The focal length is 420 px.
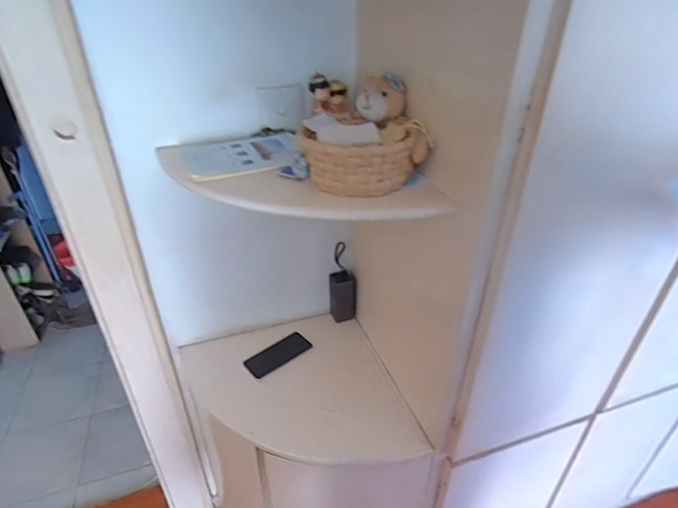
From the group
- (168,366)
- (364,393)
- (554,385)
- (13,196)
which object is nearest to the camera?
(554,385)

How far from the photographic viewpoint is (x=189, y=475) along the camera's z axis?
122.5 centimetres

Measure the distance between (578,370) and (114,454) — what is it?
1568mm

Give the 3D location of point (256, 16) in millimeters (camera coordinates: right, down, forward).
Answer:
(-137, -397, 702)

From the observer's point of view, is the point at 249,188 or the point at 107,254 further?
the point at 107,254

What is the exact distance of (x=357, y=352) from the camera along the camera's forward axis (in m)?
1.013

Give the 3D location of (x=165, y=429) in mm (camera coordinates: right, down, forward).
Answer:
(-455, 461, 1106)

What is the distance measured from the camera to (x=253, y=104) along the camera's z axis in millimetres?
806

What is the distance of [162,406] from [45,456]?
88.4cm

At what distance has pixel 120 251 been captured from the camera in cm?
83.7

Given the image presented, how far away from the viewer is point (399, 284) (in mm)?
1082

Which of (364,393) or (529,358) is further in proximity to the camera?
(364,393)

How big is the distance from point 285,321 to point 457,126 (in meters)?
0.640

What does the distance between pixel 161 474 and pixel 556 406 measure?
105.7 centimetres

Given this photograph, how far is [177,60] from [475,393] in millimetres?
797

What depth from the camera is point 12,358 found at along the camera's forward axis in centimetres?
189.1

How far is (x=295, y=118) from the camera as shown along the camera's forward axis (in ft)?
2.633

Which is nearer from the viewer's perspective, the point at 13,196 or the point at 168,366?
the point at 168,366

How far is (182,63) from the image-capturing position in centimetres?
75.7

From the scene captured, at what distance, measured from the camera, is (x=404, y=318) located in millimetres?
1137

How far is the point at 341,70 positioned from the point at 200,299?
0.608 metres

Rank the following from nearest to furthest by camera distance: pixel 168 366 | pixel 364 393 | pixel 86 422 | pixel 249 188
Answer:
pixel 249 188 → pixel 364 393 → pixel 168 366 → pixel 86 422

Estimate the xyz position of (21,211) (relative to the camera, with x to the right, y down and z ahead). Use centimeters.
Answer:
(-147.9, -19.9, 196.1)
